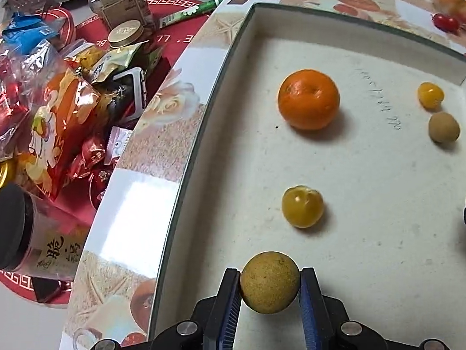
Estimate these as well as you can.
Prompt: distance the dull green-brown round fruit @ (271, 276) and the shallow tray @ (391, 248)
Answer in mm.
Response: 86 millimeters

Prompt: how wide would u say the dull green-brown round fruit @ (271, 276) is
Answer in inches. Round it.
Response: 1 inch

